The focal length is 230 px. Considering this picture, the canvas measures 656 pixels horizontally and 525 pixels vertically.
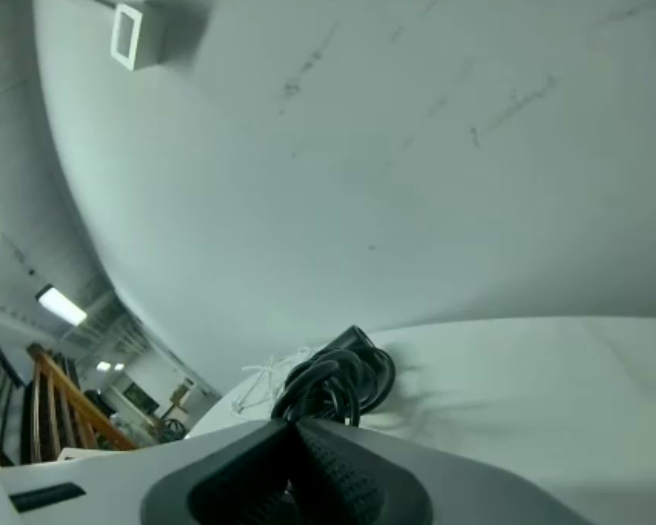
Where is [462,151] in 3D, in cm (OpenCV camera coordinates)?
(11.7, -9.8, 18.9)

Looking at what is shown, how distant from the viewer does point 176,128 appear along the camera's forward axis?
31.3cm

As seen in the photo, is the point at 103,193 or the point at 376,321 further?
the point at 103,193

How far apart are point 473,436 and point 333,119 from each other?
31.2 cm

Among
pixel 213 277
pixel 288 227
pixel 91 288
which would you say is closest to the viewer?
pixel 288 227

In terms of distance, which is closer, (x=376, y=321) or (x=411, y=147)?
(x=411, y=147)

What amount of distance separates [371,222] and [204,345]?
4.037 feet

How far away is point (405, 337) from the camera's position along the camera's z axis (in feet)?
1.009

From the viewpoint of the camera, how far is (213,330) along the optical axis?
0.840 meters

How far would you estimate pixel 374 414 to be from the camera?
23.2 cm

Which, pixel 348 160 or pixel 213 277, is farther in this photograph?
pixel 213 277

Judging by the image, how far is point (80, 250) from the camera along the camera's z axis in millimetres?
1694

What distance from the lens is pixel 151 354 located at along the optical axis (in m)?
3.534

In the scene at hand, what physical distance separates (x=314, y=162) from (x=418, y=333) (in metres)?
0.249

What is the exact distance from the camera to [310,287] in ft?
1.269

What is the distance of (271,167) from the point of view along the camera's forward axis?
288 mm

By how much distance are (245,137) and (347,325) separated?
327mm

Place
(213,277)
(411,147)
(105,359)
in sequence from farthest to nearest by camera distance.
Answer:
(105,359) → (213,277) → (411,147)

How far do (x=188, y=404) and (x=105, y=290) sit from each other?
2900mm

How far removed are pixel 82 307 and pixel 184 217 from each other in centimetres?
349.6

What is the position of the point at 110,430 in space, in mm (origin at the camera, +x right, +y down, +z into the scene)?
(-2328, 1740, 1422)

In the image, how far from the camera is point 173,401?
3600 mm

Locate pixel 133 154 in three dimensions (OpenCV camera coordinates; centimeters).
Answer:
(-41.7, -26.2, 40.1)
